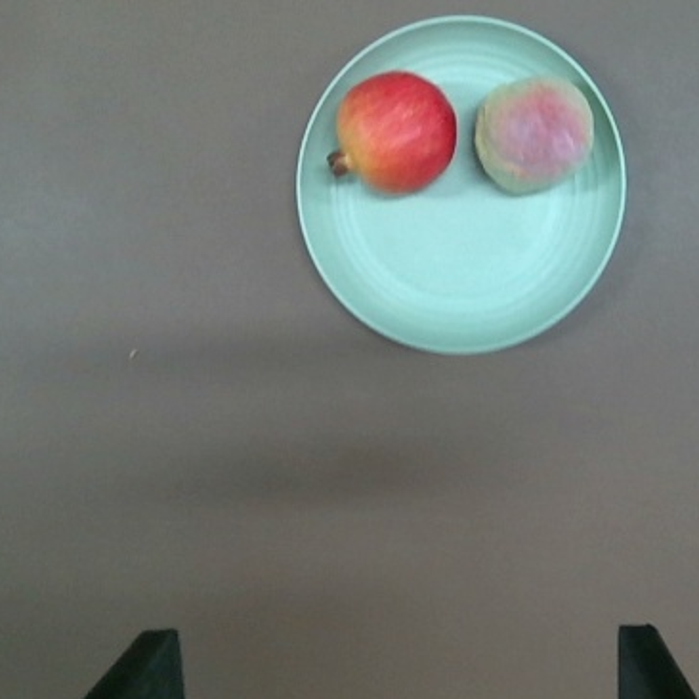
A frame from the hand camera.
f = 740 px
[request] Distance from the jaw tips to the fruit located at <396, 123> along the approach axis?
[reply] 32.5 centimetres
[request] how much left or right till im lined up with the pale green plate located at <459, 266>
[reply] right: 2.1 centimetres
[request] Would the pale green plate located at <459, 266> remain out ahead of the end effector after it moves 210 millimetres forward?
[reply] yes
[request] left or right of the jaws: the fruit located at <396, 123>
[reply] left
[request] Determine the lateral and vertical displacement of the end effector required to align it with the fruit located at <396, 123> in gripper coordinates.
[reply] left: 2.0 centimetres / up: 17.9 centimetres
